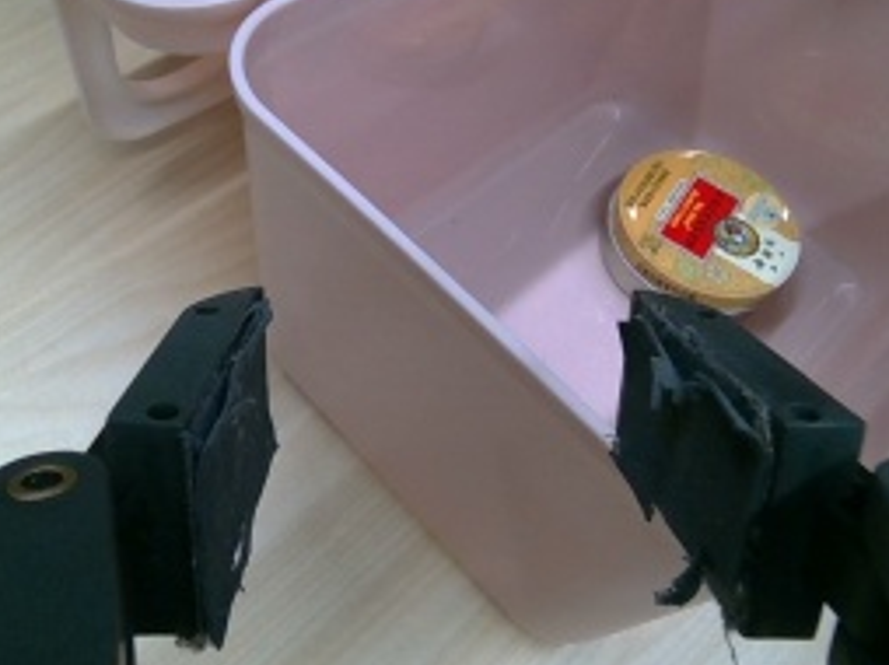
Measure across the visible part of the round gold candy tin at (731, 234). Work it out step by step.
Real size ≈ 7.2 cm
Opposite edges: (609, 207), (800, 250)
Apparent size = √((800 − 609)² + (250 − 207)²) = 196 px
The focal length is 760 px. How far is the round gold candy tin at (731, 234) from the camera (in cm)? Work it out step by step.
Depth = focal length × real size ÷ apparent size = 760 × 7.2 ÷ 196 = 27.9 cm
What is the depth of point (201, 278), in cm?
28.0
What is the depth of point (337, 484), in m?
0.245
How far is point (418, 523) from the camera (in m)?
0.241
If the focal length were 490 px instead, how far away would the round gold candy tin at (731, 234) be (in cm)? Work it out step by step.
Depth = focal length × real size ÷ apparent size = 490 × 7.2 ÷ 196 = 18.0 cm
